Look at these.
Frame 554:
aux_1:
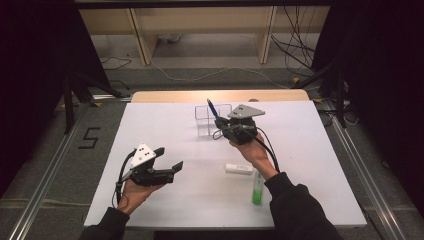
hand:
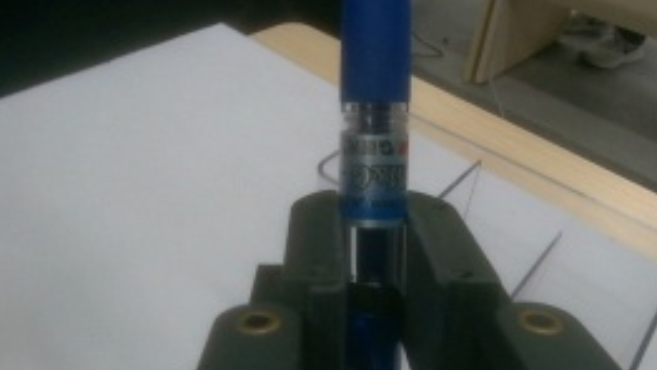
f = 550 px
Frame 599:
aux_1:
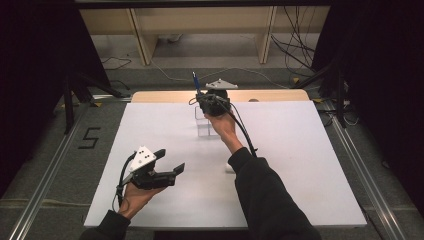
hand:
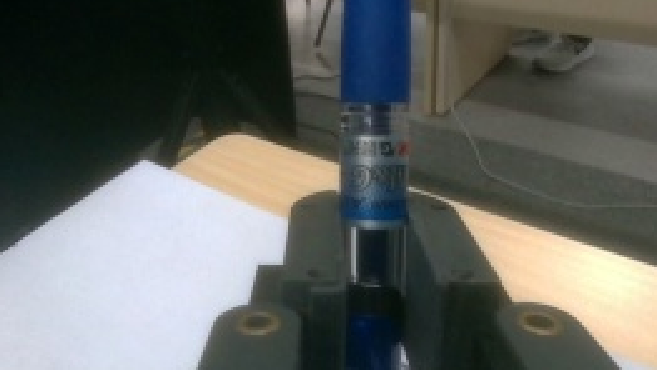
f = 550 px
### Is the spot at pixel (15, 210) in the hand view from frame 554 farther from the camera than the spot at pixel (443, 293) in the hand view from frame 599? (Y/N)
Y

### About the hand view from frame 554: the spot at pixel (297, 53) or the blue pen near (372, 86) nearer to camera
The blue pen near (372, 86)

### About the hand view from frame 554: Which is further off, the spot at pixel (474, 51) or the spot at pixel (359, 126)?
The spot at pixel (474, 51)

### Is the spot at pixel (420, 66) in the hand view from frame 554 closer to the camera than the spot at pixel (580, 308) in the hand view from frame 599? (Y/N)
N

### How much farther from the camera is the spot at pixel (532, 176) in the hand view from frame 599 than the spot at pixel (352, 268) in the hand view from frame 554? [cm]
140 cm

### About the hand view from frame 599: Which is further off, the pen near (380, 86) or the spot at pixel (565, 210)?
The spot at pixel (565, 210)

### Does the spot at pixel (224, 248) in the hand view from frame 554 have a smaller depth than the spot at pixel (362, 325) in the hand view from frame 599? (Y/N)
N

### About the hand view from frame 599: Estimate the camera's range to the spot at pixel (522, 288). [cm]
About 34 cm

